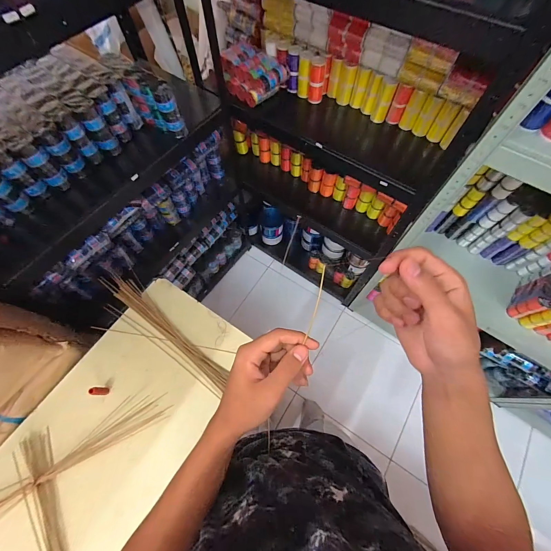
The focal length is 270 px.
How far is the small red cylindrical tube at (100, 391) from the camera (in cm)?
63.4
